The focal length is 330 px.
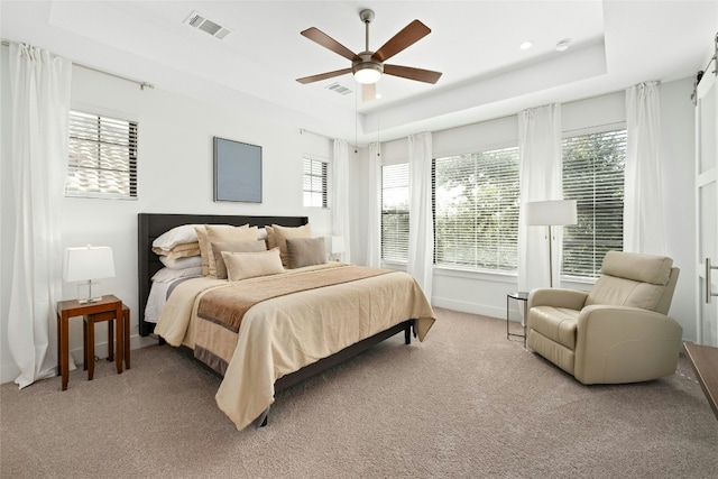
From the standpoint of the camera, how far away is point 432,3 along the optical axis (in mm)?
2713

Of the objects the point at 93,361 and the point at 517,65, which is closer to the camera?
the point at 93,361

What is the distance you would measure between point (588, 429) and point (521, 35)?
331cm

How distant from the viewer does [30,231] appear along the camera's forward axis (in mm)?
2680

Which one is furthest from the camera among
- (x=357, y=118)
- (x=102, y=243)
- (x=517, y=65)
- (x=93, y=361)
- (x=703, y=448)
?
(x=357, y=118)

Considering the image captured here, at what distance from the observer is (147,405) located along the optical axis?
7.58 feet

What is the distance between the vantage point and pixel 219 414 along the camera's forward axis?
2205 mm

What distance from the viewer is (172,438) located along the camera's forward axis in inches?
77.3

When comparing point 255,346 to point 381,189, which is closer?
point 255,346

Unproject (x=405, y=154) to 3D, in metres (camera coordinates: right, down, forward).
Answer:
(0.79, -1.45, 5.60)

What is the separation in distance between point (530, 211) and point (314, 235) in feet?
10.3

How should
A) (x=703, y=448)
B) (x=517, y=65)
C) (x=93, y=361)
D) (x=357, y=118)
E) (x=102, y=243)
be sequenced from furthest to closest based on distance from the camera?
(x=357, y=118) > (x=517, y=65) > (x=102, y=243) > (x=93, y=361) > (x=703, y=448)

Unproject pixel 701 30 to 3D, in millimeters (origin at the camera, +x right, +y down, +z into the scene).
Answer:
(2622, -1596, 2520)

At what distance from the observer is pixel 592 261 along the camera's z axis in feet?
12.8

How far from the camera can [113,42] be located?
9.25 ft

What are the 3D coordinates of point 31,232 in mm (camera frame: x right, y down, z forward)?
(-2663, -55, 2682)

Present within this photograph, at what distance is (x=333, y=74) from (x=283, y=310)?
78.0 inches

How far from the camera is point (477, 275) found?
480cm

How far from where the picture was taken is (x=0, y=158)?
2.62m

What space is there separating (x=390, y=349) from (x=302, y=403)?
1.24 meters

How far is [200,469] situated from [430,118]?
445 centimetres

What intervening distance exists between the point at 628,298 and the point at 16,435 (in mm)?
4441
